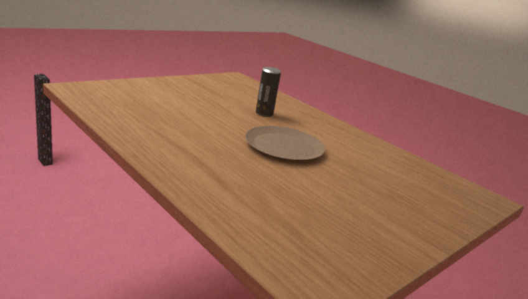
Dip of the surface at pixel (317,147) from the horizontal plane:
26°
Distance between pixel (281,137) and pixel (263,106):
6.1 inches
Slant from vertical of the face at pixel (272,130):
66°
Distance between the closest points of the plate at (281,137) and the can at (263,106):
3.8 inches
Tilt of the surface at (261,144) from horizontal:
0°
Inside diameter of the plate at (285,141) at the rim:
7.6 inches
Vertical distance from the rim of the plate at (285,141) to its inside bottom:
0.4 inches
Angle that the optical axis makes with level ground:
24°
